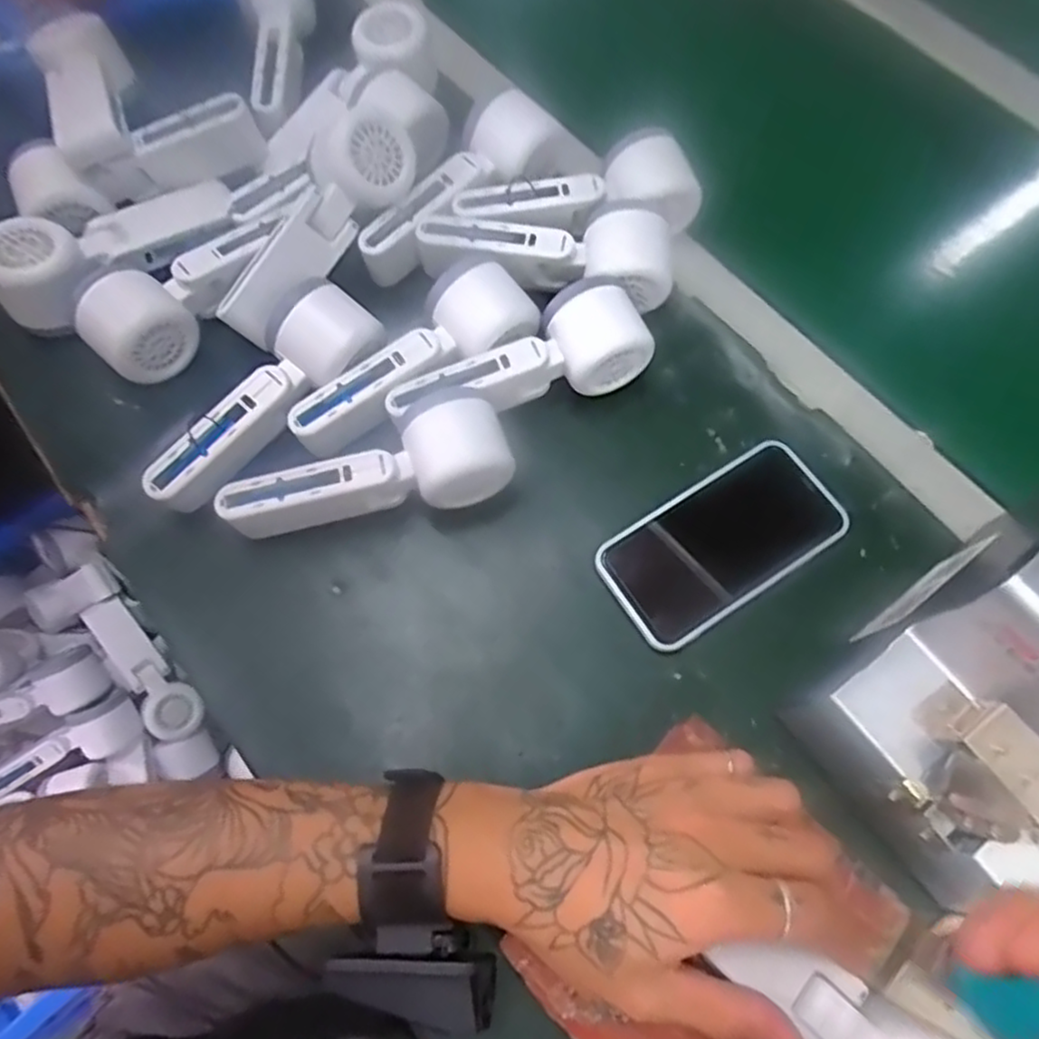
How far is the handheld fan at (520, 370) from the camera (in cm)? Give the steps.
Edges: (397, 422), (624, 289)
Actual size: about 16.2 cm
Size in pixels = sqrt((624 - 397)^2 + (422 - 289)^2) = 263 px
Focal length: about 710 px
Distance from the camera = focal length * actual size / size in pixels = 710 * 16.2 / 263 = 43.7 cm
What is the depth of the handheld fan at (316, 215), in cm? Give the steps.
Edges: (398, 122), (222, 321)
Actual size: about 17.1 cm
Size in pixels = sqrt((398 - 222)^2 + (321 - 122)^2) = 266 px
Distance from the camera = focal length * actual size / size in pixels = 710 * 17.1 / 266 = 45.6 cm
